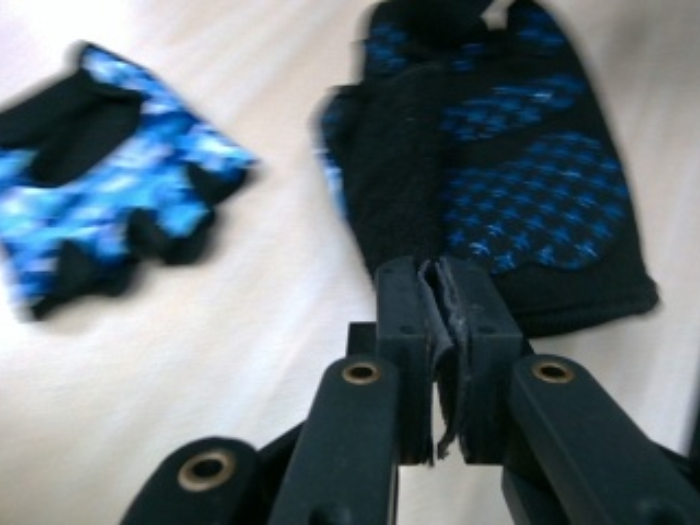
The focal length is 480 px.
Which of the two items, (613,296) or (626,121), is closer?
(613,296)

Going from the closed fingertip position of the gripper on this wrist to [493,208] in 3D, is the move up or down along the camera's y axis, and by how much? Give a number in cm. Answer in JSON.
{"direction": "up", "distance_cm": 2.0}

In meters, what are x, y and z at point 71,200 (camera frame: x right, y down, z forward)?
(-0.100, -0.023, 0.180)

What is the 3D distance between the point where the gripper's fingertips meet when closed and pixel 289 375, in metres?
0.053

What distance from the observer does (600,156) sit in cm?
10.9

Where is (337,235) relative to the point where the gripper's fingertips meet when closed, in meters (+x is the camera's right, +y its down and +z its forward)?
(-0.023, -0.017, 0.053)

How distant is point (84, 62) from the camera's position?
0.217 m

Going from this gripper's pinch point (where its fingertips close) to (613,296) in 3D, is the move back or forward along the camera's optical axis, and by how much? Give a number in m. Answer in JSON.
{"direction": "back", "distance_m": 0.018}

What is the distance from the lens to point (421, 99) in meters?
0.118

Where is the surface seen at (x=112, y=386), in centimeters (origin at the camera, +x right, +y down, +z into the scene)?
(-7.1, 3.7, 14.9)

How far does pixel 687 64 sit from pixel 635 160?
0.061 metres

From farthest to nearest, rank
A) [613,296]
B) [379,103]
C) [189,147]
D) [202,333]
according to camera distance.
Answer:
[189,147], [202,333], [379,103], [613,296]

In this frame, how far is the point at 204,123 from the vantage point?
0.195 m

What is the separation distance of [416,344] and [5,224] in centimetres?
17.6

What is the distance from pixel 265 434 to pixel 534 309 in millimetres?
81

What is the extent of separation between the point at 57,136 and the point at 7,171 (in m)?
0.023

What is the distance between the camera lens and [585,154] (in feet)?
0.363

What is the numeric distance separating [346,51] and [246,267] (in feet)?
0.390

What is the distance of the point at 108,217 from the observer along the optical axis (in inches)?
6.87

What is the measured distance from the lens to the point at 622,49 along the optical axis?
0.193m

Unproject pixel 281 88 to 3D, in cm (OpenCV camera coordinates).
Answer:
(-3.0, -7.7, 21.3)

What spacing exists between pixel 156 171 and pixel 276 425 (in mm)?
105

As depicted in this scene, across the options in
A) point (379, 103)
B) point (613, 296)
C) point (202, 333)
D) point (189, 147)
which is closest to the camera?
point (613, 296)

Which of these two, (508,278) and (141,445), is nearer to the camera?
(508,278)

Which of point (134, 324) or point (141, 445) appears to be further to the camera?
point (134, 324)

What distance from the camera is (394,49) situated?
0.165 meters

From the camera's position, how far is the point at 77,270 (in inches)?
6.47
